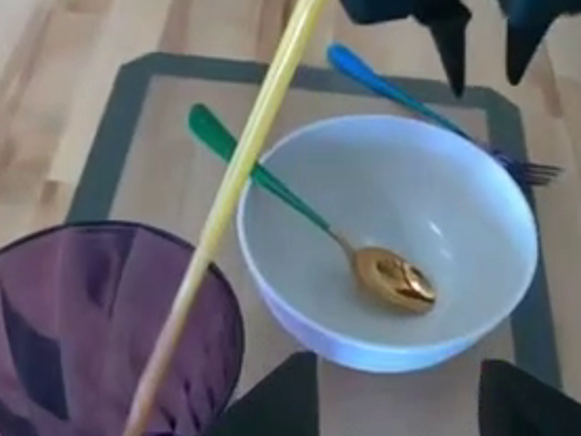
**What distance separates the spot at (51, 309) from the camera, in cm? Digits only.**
26.8

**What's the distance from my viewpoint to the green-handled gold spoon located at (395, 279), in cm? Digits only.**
40.2

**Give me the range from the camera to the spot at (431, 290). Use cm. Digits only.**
40.6

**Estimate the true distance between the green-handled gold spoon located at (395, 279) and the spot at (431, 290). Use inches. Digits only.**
1.0

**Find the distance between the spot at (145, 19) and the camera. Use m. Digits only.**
0.597

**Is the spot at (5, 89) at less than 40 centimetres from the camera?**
no

